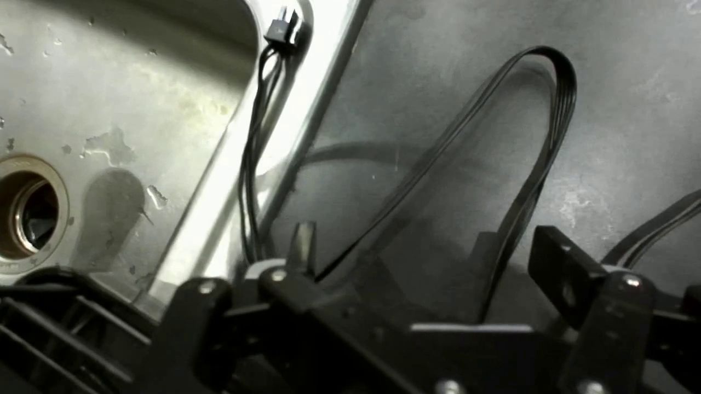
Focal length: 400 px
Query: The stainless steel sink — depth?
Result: 38.2 centimetres.
